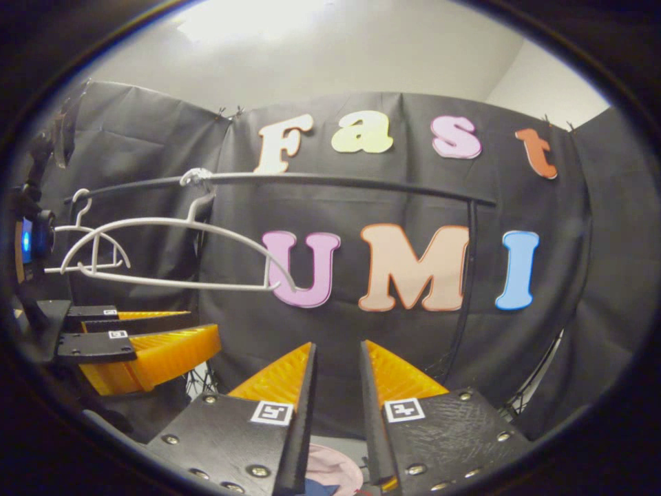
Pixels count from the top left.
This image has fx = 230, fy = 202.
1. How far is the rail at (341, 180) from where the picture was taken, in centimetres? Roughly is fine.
32 centimetres.
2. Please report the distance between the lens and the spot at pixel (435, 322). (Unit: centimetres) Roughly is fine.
66 centimetres.
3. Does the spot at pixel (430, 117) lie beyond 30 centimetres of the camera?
Yes.
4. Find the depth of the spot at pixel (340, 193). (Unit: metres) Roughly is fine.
0.78 metres.
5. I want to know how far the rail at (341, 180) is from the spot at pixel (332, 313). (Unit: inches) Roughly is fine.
23 inches.
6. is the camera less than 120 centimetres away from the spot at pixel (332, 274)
Yes.
